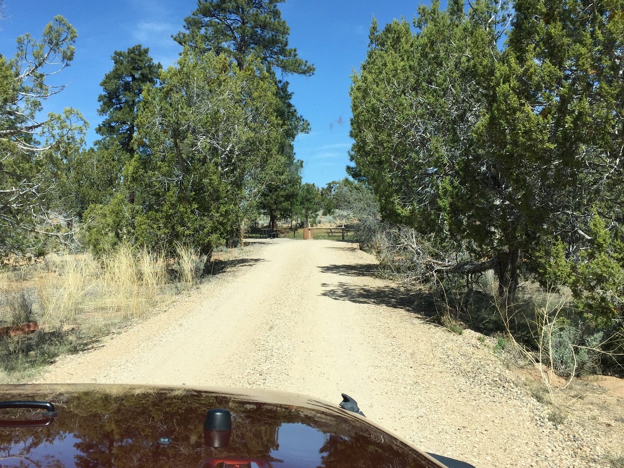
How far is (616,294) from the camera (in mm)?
7611

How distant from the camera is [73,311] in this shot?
11.4 metres

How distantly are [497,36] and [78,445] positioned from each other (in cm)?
1169

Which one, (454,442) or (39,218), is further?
(39,218)

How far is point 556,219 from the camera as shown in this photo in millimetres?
9227

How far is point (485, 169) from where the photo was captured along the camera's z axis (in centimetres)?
1130

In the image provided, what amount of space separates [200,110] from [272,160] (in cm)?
681

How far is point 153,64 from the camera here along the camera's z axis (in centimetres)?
4273

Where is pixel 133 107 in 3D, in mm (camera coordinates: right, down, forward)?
(-14142, -10029, 41875)

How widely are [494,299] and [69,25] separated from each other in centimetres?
1001

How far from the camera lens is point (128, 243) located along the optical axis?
16.6 meters

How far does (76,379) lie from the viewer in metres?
7.36

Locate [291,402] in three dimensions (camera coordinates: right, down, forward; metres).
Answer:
(-0.12, 0.97, 3.07)

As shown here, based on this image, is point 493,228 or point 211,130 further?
point 211,130

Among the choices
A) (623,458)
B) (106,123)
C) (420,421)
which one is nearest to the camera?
(623,458)

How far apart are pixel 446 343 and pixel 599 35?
5.39 meters

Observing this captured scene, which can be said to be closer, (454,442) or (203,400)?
(203,400)

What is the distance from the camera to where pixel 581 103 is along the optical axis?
8200mm

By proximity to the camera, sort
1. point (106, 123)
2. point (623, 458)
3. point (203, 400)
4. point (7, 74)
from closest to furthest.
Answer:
point (203, 400) → point (623, 458) → point (7, 74) → point (106, 123)

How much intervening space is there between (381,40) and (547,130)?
1269cm

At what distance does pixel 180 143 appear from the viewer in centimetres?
1768

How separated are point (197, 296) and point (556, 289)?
8945mm

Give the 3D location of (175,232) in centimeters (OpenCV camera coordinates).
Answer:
(-449, -4, 1736)
